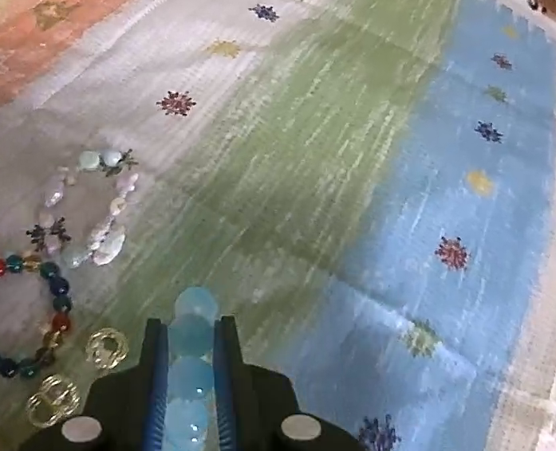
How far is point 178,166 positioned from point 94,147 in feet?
0.16

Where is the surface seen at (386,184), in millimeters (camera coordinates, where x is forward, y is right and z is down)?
(287, 65, -24)

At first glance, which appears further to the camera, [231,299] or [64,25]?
[64,25]

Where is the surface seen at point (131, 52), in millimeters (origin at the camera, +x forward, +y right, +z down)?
(307, -97, -118)

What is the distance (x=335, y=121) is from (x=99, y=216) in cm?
15.7

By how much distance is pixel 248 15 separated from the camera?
35.1 centimetres

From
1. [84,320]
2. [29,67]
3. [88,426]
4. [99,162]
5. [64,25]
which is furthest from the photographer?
[64,25]

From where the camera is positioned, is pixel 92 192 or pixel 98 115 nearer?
pixel 92 192

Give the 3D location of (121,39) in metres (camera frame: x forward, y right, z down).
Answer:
(0.313, -0.106, -0.131)

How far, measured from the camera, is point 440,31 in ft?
1.30

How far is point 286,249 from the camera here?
0.25m

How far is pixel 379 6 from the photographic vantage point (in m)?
0.40

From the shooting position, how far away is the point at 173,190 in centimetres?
25.8

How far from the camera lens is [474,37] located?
40.7cm

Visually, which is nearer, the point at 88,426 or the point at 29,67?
the point at 88,426

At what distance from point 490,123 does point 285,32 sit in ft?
0.55

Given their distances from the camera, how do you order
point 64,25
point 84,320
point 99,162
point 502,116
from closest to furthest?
point 84,320 < point 99,162 < point 64,25 < point 502,116

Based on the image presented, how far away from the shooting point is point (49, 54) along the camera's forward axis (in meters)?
0.29

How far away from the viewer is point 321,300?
241 millimetres

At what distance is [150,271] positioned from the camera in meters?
0.23

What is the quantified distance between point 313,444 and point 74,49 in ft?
1.01

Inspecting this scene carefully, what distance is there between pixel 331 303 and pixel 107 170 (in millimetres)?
139

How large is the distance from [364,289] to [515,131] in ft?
0.66
